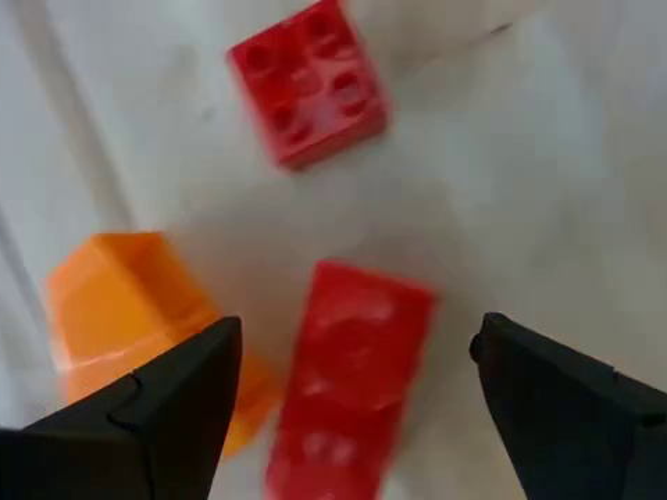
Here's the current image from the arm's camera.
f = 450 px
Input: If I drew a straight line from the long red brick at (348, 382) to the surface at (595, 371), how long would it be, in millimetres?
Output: around 45 millimetres
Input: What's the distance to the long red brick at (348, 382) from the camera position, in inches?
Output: around 3.7 inches
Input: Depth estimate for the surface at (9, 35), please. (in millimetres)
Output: around 138 millimetres
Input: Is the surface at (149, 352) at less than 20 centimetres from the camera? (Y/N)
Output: Y
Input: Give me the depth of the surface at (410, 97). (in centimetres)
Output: around 12.5 centimetres
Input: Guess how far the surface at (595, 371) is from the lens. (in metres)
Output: around 0.076 metres
